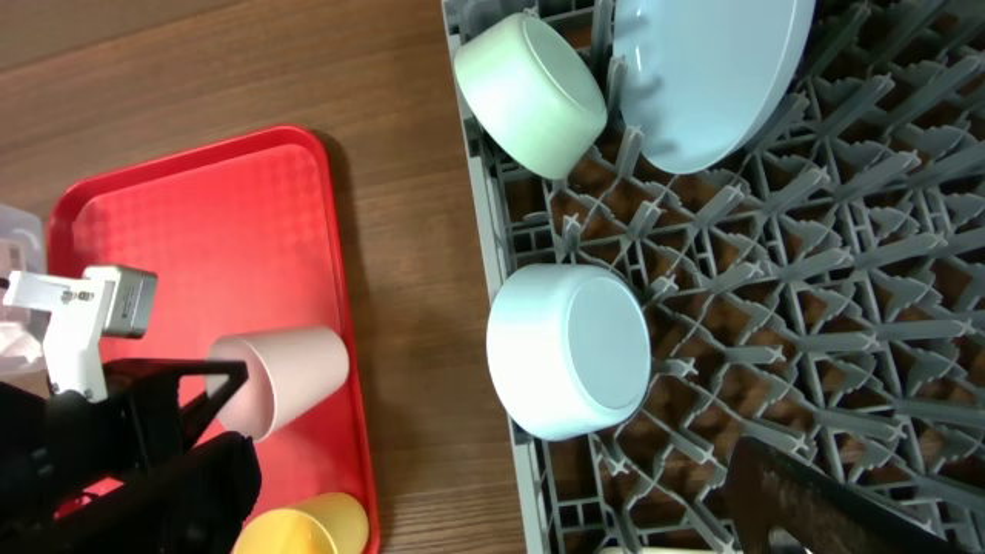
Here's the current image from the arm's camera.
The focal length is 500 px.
Query: Which way must the yellow cup at (296, 531) move to reach the light blue plate at (713, 51), left or right?
A: right B: left
Result: A
Query: Would the gripper fingertips overshoot the light blue plate at (713, 51) given a forward move of 60 centimetres?
A: Yes B: No
Result: A
Query: For moving the yellow cup at (296, 531) to the light blue plate at (713, 51), state the direction in the image: up or down.
A: down B: up
Result: B
Query: Would the fingertips end up beyond the yellow cup at (296, 531) if the gripper moved forward exactly 10 centimetres?
A: No B: Yes
Result: A
